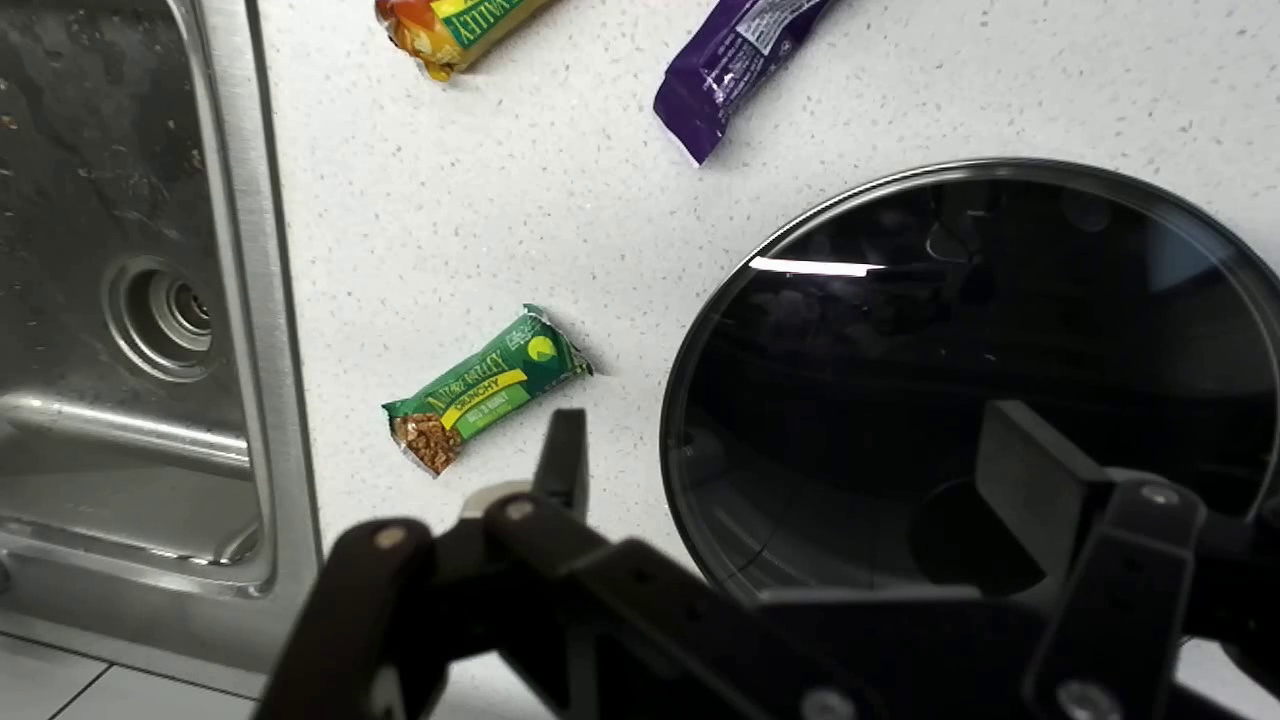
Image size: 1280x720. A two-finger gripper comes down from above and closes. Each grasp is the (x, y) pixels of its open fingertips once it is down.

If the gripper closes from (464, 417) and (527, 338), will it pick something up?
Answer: No

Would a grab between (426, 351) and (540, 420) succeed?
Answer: Yes

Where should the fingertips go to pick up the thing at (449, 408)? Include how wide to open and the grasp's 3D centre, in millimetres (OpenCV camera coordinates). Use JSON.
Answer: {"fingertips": [[452, 345], [518, 423]], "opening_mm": 61, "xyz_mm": [-96, 20, 433]}

